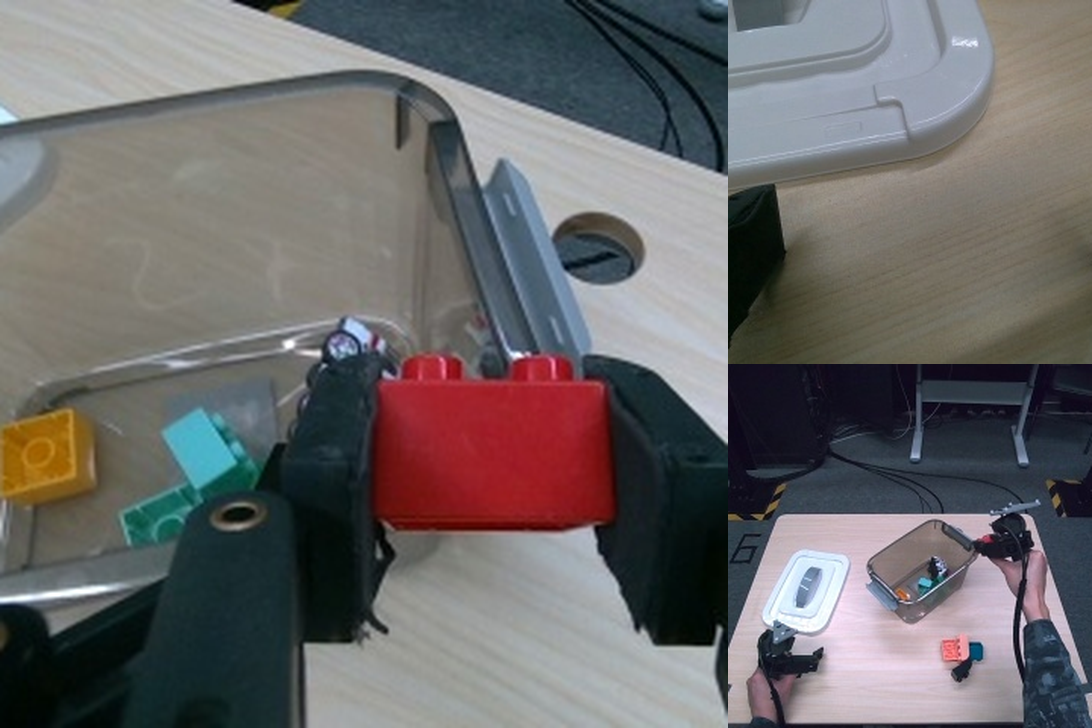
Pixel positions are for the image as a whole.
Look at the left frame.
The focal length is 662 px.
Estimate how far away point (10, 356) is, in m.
0.310
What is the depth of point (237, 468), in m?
0.265
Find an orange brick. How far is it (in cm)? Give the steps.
Position in the image: (46, 453)
Edge pixels: (34, 416), (55, 500)
Apparent span = √((55 − 34)² + (500 − 416)²) = 87 px
Real span ≈ 3.8 cm
Distance from the camera = focal length × real span / apparent span = 662 × 3.8 / 87 = 28.9 cm
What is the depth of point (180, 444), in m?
0.263
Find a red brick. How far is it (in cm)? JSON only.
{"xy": [490, 450], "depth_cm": 8.8}
